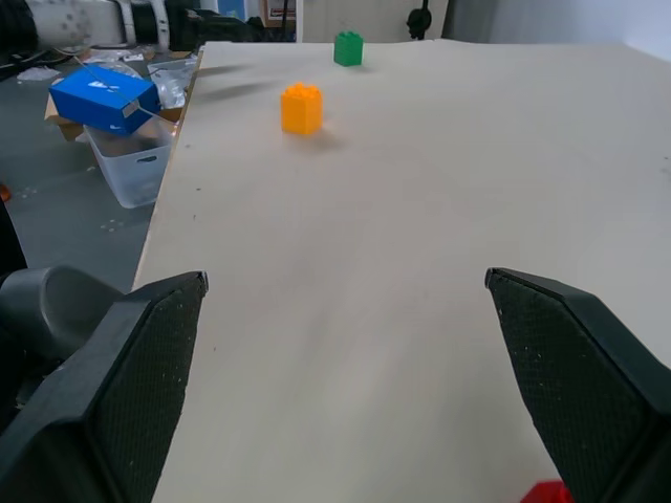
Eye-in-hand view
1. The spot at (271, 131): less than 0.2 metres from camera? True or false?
false
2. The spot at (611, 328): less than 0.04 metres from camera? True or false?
false
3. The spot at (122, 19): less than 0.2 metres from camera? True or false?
false
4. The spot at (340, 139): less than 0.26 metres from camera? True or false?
false
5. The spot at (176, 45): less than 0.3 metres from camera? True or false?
false
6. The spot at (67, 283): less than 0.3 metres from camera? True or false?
false
